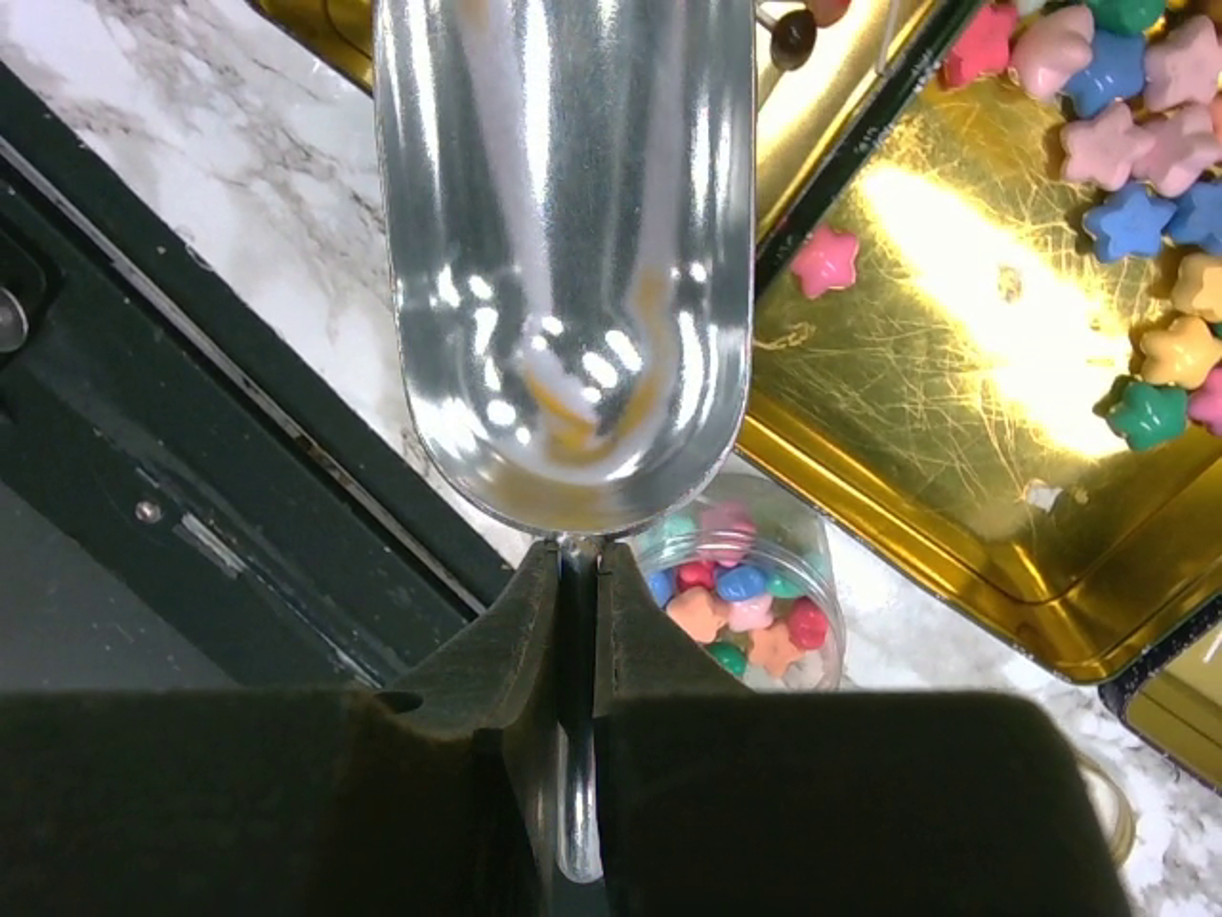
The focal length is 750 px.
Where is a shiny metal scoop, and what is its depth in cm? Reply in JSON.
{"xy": [566, 138], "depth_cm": 11.2}
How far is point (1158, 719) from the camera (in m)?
0.255
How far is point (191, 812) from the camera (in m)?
0.030
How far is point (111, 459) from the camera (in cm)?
33.9
